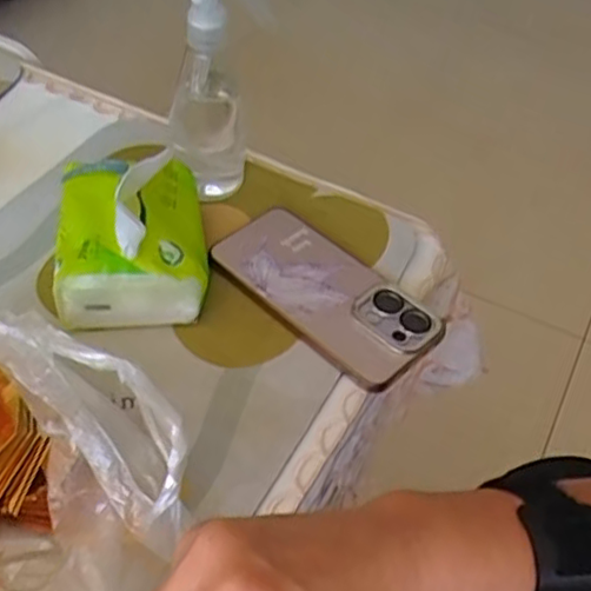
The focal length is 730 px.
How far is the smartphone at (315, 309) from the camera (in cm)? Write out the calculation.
Opposite edges: (237, 230), (414, 361)
True span parallel to the image plane ≈ 15.0 cm
Apparent span = √((414 - 237)² + (361 - 230)²) = 220 px
Distance from the camera = focal length × true span / apparent span = 730 × 15.0 / 220 = 49.8 cm
